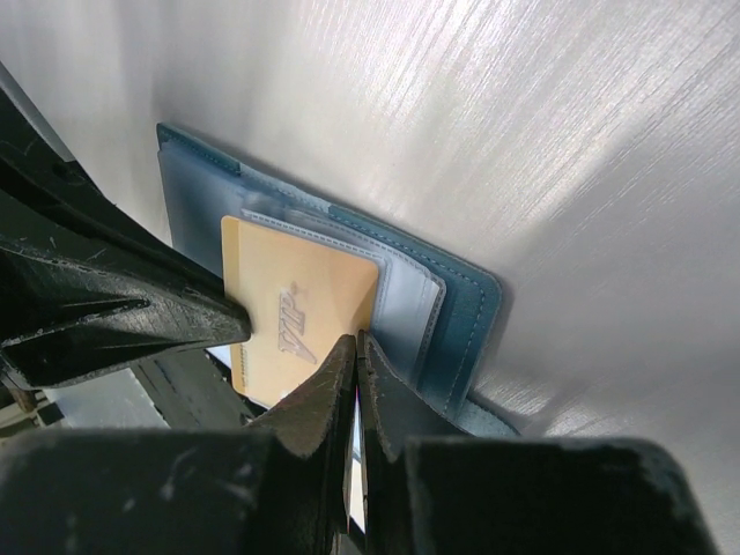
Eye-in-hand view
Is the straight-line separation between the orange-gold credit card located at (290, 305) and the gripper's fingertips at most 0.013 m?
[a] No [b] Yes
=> a
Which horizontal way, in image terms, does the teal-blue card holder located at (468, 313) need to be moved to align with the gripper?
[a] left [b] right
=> a
